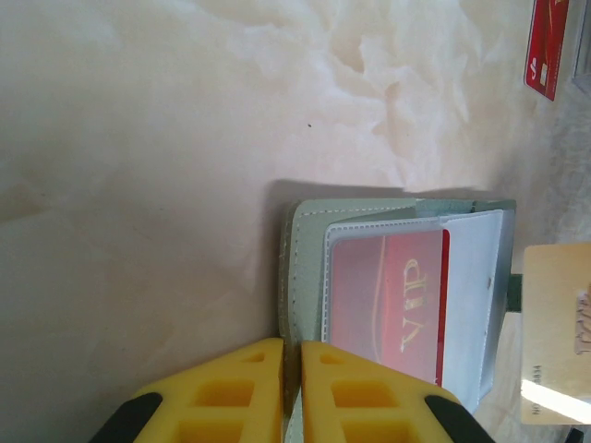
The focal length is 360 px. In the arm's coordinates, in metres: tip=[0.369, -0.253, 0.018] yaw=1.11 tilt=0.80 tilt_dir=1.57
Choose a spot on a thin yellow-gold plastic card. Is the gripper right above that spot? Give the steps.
Thin yellow-gold plastic card: at (554, 314)
Going straight down, the gripper lands at: (282, 351)
Error right in the picture ≈ 0.129 m
Error up in the picture ≈ -0.013 m (measured parallel to the ground, though from here the point appears above the landing spot)
Picture right, in the arm's axes = (cos(yaw), sin(yaw)) = (cos(1.11), sin(1.11)) = (0.445, 0.896)
Picture up, in the arm's axes = (-sin(yaw), cos(yaw)) = (-0.896, 0.445)
Move = error right * picture right + error up * picture up = 0.129 * (0.445, 0.896) + (-0.013) * (-0.896, 0.445) = (0.069, 0.110) m
Target = tip + move = (0.369, -0.253) + (0.069, 0.110) = (0.438, -0.143) m
Length of the move = sqrt(0.069^2 + 0.110^2) = 0.130 m
Lined up (within 0.02 m)? 0.130 >= 0.02, so no
